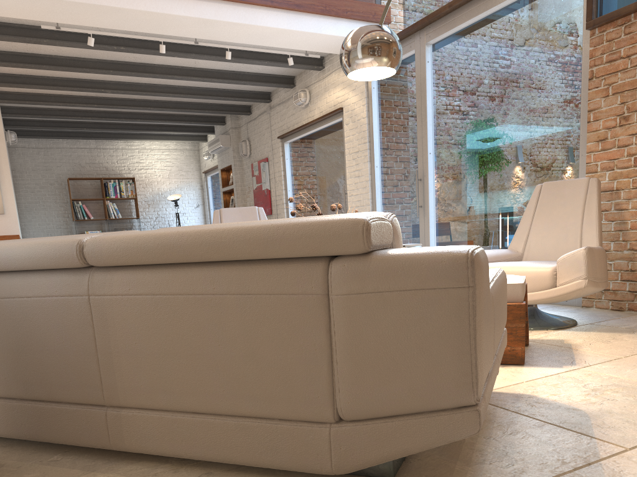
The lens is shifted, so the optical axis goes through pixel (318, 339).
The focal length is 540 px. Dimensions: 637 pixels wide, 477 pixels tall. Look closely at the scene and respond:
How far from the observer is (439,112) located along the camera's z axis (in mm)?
5601

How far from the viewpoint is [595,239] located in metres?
3.70

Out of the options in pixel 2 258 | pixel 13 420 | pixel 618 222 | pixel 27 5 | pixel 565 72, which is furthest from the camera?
pixel 27 5

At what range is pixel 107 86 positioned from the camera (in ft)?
25.3

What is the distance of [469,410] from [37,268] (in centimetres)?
140

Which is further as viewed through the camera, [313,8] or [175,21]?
[313,8]

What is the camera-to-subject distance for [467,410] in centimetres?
130

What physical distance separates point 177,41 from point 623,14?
4348 millimetres

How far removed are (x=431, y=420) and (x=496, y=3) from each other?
15.6ft

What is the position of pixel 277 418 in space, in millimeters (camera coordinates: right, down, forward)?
(-116, 224, 1523)

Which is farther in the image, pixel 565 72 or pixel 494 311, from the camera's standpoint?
pixel 565 72

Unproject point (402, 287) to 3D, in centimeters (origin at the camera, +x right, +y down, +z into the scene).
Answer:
(20, -12, 129)

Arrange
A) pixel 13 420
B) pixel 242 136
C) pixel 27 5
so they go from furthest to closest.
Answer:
1. pixel 242 136
2. pixel 27 5
3. pixel 13 420

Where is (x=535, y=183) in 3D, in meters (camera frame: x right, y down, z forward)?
(1.87, -1.35, 4.69)

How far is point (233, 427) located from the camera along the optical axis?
1.57 m

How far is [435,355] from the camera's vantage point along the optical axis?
1.29 m

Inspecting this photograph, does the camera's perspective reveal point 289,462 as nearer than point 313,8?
Yes

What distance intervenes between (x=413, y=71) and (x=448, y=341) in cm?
547

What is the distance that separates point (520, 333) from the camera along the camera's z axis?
2.66m

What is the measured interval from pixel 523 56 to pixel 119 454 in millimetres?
4621

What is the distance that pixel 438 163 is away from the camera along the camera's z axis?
18.8 feet

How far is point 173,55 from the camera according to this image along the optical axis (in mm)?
6416

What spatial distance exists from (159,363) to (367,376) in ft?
2.14
